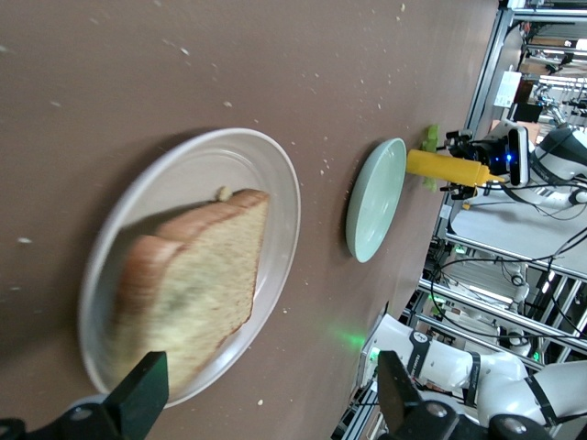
**Lateral offset direction of the plate at (235,158) relative to the TCP: left or right?**
left

**How far is the plate at (235,158) in front of your fingers, counting only the gripper's forward direction in centimetres? Number only.**
9.6

**In the tool frame, what's the up-or-down component of the offset to the plate at (235,158) from the tool axis in centimetres? Number only. Use signs: + is down.**
-10.1

